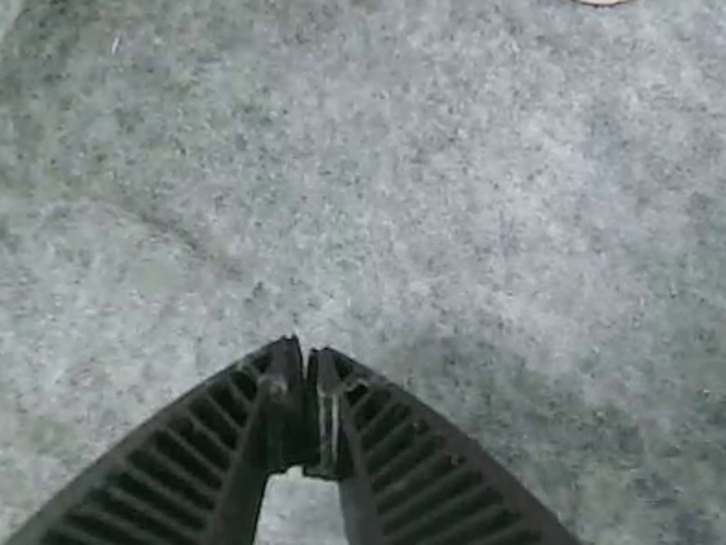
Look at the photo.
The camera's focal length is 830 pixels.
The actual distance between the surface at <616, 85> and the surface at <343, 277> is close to 7 centimetres.
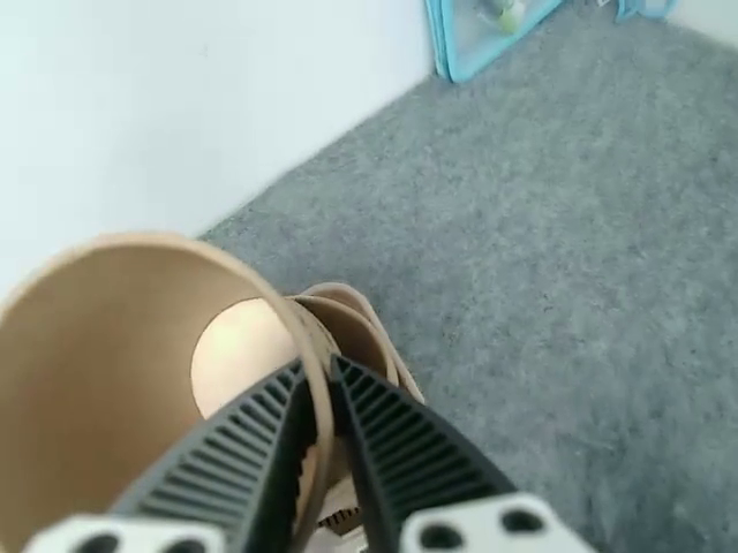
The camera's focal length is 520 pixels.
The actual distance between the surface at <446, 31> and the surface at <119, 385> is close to 41 centimetres.
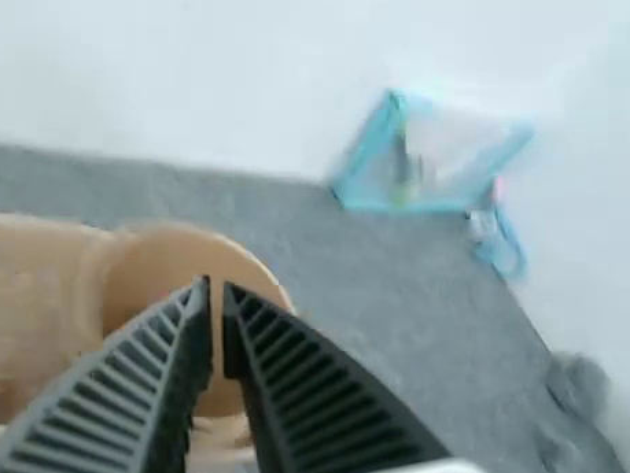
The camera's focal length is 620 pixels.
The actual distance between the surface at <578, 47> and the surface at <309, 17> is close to 30 centimetres.
